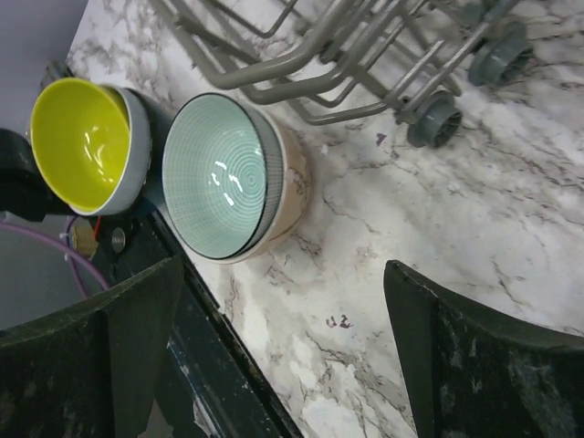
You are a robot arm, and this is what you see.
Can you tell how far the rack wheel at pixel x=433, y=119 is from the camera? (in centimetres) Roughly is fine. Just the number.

20

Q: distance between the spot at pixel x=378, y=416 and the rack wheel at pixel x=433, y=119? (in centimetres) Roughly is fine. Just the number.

20

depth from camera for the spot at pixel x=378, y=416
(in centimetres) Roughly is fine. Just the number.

25

